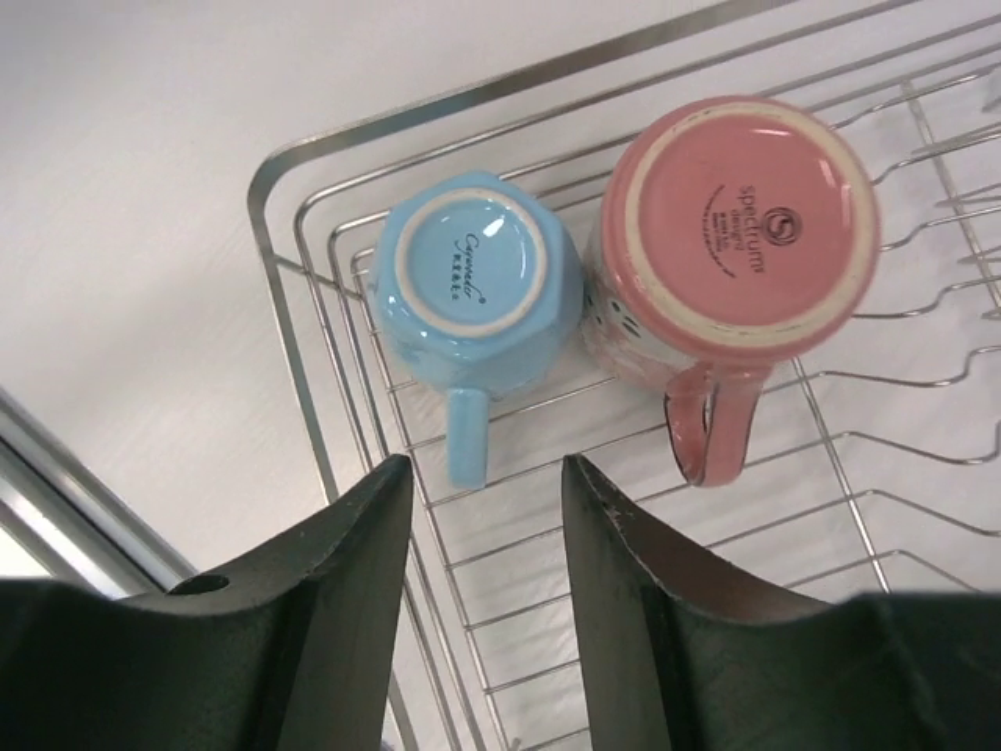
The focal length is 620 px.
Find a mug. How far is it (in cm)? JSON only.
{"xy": [731, 254], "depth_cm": 18.7}
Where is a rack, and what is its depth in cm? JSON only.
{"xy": [864, 488], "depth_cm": 31.8}
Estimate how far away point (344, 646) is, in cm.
8.1
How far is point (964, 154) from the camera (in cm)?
33.6
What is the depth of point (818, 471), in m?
0.319
